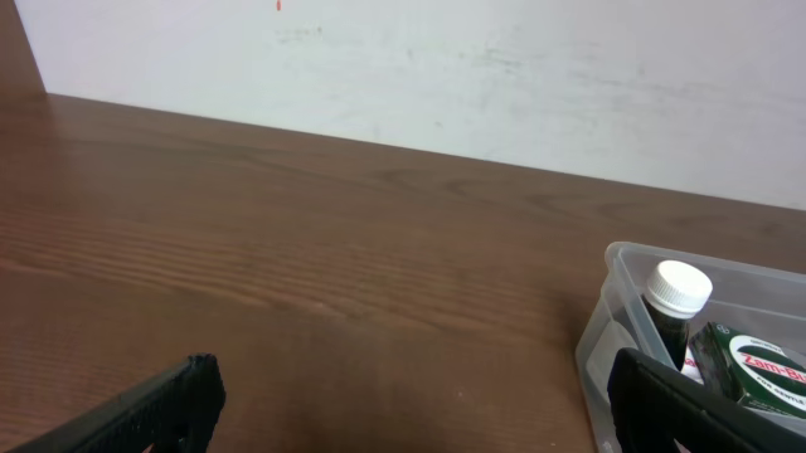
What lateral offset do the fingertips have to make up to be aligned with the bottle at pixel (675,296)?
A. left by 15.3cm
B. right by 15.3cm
B.

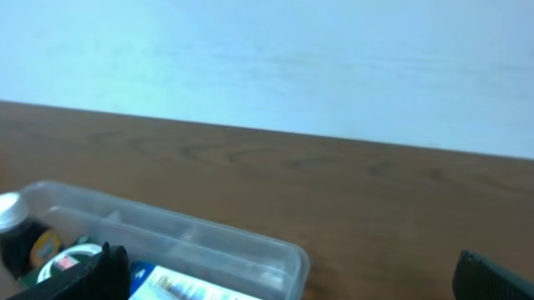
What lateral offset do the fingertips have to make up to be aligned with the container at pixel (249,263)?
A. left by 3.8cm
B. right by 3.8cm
A.

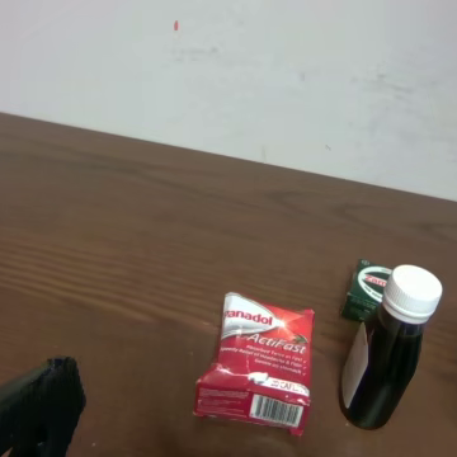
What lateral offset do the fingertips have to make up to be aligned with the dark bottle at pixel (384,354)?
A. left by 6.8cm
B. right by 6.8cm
B.

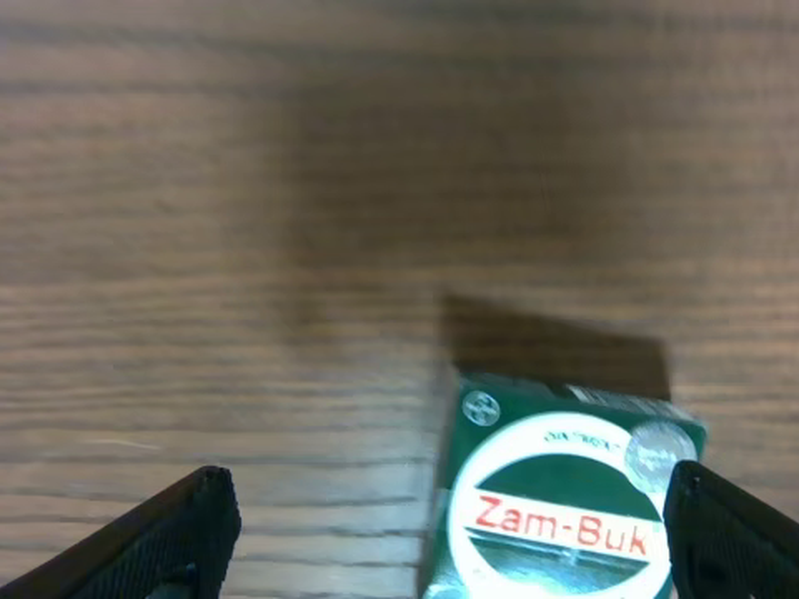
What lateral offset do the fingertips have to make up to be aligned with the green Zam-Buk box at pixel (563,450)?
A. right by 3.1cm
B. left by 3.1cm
A.

